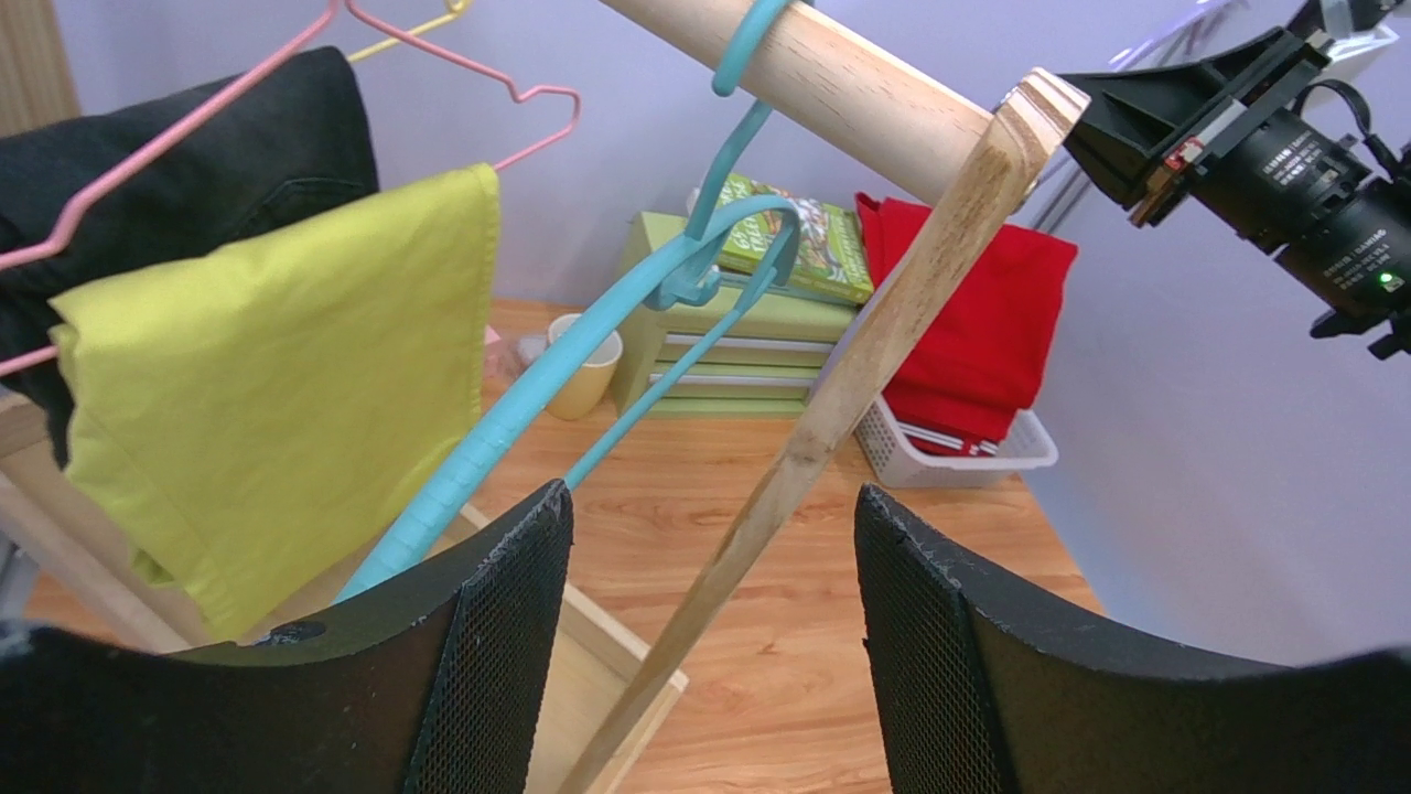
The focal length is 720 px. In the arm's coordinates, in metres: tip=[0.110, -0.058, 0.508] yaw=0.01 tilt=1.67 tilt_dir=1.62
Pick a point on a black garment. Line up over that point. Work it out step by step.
Black garment: pixel (271, 163)
Where the gripper would land: below the picture
Error right in the picture ≈ -0.214 m
Error up in the picture ≈ 0.284 m
Picture right, in the arm's axes = (cos(yaw), sin(yaw)) = (cos(0.01), sin(0.01)) = (1.000, 0.010)
Picture up, in the arm's axes = (-sin(yaw), cos(yaw)) = (-0.010, 1.000)
Move = error right · picture right + error up · picture up = -0.214 · (1.000, 0.010) + 0.284 · (-0.010, 1.000) = (-0.217, 0.282) m
Goal = tip + move = (0.110, -0.058) + (-0.217, 0.282) = (-0.107, 0.224) m
Length of the move = √((-0.217)² + 0.282²) = 0.356 m
Already lined up (within 0.02 m)? 0.356 ≥ 0.02, so no
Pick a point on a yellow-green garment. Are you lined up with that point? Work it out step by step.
Yellow-green garment: pixel (271, 362)
Where the gripper would land: below the picture
Error right in the picture ≈ -0.169 m
Error up in the picture ≈ 0.174 m
Picture right, in the arm's axes = (cos(yaw), sin(yaw)) = (cos(0.01), sin(0.01)) = (1.000, 0.010)
Picture up, in the arm's axes = (-sin(yaw), cos(yaw)) = (-0.010, 1.000)
Move = error right · picture right + error up · picture up = -0.169 · (1.000, 0.010) + 0.174 · (-0.010, 1.000) = (-0.171, 0.172) m
Goal = tip + move = (0.110, -0.058) + (-0.171, 0.172) = (-0.061, 0.114) m
Length of the move = √((-0.171)² + 0.172²) = 0.243 m
Lined up (within 0.02 m)? 0.243 ≥ 0.02, so no
